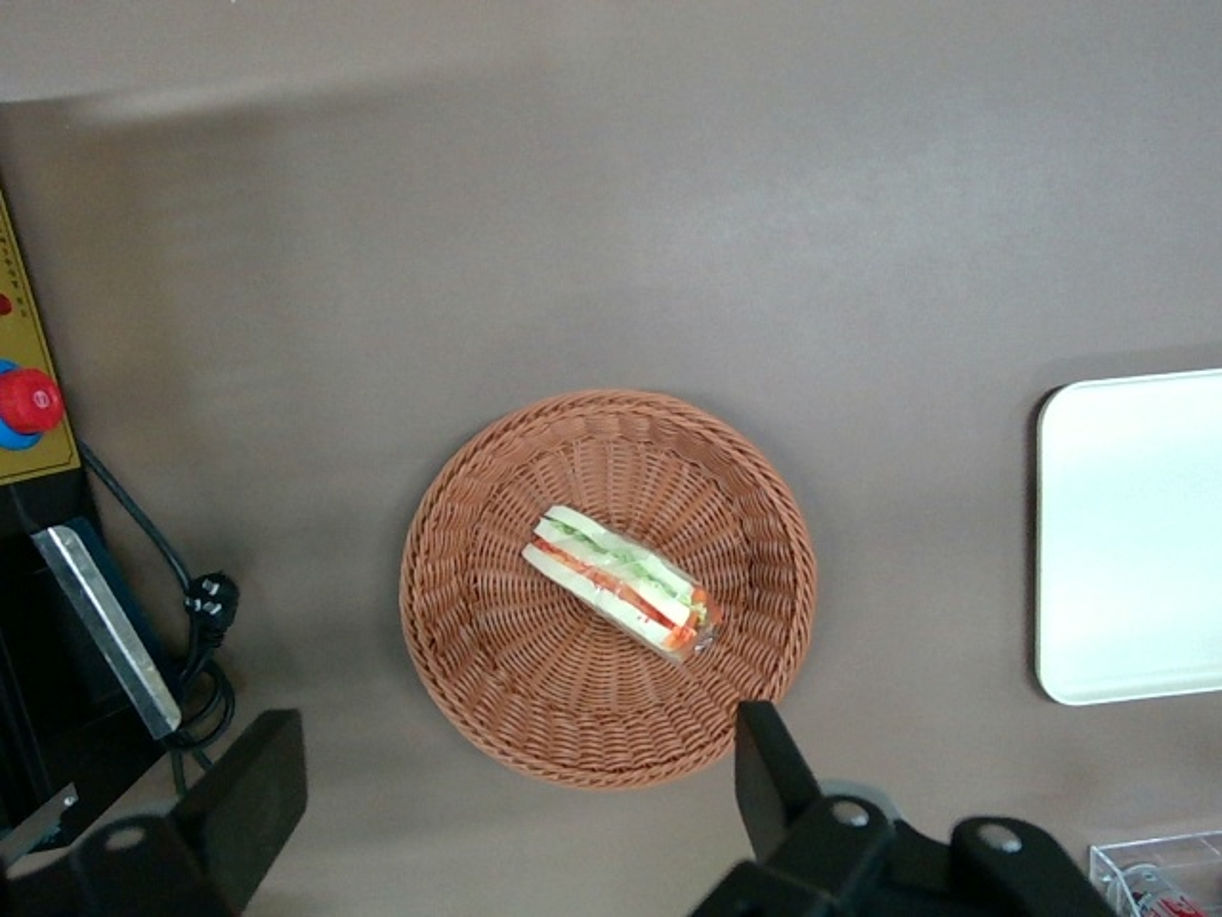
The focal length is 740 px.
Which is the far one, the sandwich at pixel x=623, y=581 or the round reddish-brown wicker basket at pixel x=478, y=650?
The round reddish-brown wicker basket.
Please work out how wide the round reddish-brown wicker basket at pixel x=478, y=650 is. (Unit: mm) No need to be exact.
296 millimeters.
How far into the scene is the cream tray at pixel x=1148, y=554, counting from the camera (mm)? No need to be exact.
593 millimeters.
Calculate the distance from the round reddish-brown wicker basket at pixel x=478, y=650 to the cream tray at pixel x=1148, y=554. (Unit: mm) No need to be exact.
539 millimeters.
